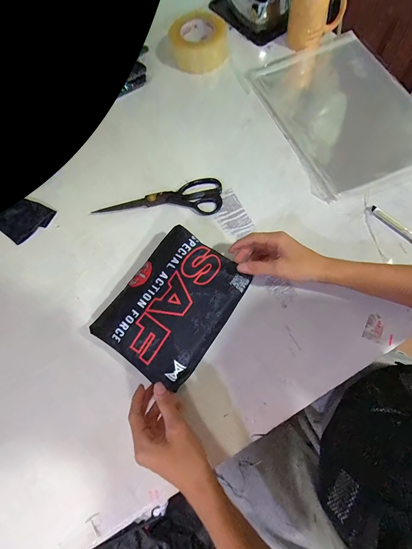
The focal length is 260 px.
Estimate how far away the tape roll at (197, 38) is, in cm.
59.6
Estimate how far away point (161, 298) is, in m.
0.373
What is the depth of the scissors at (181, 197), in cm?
50.1
